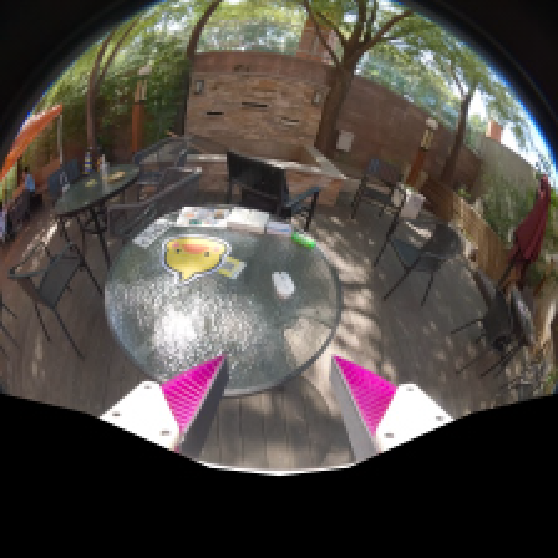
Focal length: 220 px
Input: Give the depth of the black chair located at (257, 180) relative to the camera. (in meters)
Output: 1.27
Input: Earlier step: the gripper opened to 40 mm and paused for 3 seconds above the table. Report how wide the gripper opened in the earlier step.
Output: 40 mm
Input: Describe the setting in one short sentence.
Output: It is an outdoor patio with wooden decking, shaded by trees.
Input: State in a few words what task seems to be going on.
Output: Handling small items on a patio table
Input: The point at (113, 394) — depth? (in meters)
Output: 0.82
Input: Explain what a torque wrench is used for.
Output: It tightens a bolt or nut to a specific torque.
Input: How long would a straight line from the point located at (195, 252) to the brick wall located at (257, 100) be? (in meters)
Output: 3.96
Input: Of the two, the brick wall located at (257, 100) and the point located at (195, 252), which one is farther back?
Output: brick wall
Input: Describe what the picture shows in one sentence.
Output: A gripper with two bright pink fingers faces a round glass-topped table holding a yellow cartoon cutout, a white object, a green object and some papers or books, on a patio with dark chairs and trees.
